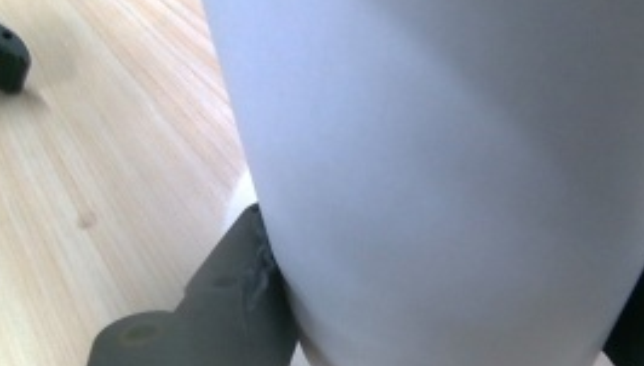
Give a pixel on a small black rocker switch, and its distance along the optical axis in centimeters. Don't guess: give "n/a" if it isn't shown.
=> n/a
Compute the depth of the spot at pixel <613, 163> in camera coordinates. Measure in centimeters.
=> 4.6
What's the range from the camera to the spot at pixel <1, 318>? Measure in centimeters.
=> 16.1
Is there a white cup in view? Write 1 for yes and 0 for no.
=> 1
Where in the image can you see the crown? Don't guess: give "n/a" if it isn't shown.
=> n/a
